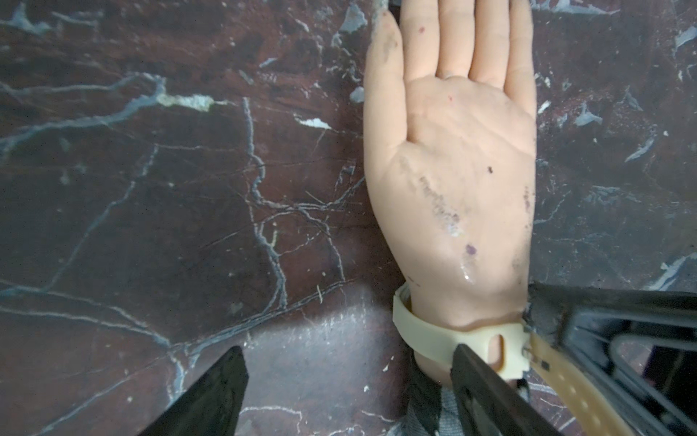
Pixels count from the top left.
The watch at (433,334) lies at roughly 10.2 centimeters from the camera.
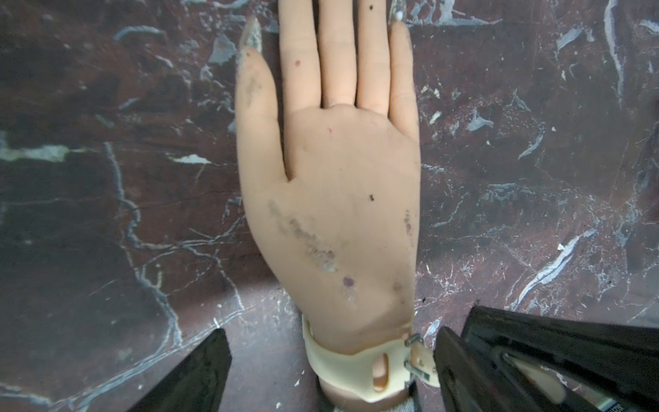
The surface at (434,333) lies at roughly 17.6 centimeters from the camera.
